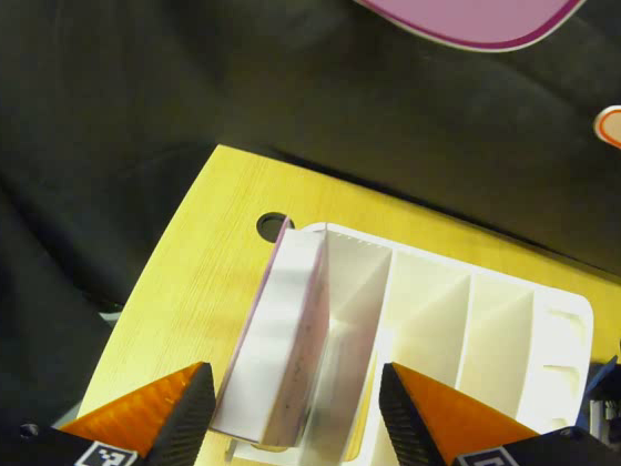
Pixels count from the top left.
Which of these is closer to the viewer: the surface at column 367, row 236 or the surface at column 410, row 421? Tell me briefly. The surface at column 410, row 421, by the look of it.
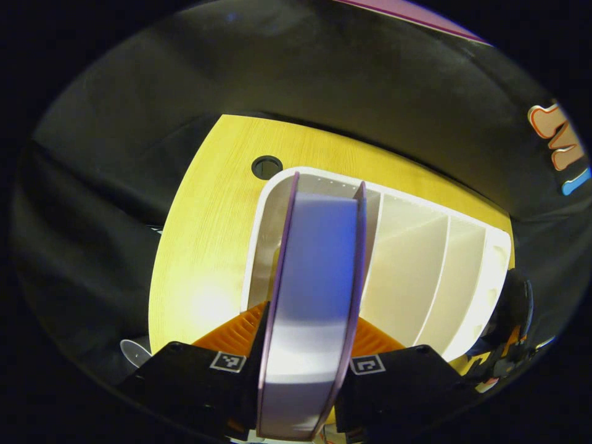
Which of these is closer to the viewer: the surface at column 223, row 127 or the surface at column 202, row 203? Tell me briefly. The surface at column 202, row 203, by the look of it.
